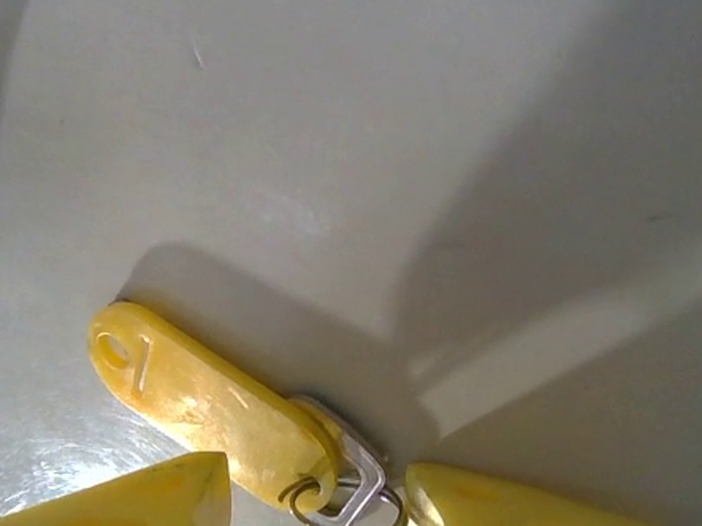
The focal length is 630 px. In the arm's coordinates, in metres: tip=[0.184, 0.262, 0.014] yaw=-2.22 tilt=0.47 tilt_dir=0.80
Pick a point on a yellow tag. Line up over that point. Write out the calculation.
Yellow tag: pixel (211, 411)
Spot straight below the gripper: (319, 482)
Error right in the image ≈ -0.018 m
Error up in the image ≈ 0.007 m
Image right, in the arm's axes = (cos(yaw), sin(yaw)) = (cos(-2.22), sin(-2.22)) = (-0.605, -0.797)
Image up, in the arm's axes = (-sin(yaw), cos(yaw)) = (0.797, -0.605)
Move = error right × image right + error up × image up = -0.018 × (-0.605, -0.797) + 0.007 × (0.797, -0.605) = (0.016, 0.010) m
Target = tip + move = (0.184, 0.262) + (0.016, 0.010) = (0.200, 0.272) m
Distance to move = √(0.016² + 0.010²) = 0.019 m
Lined up before the move (within 0.02 m)? 0.019 < 0.02, so yes
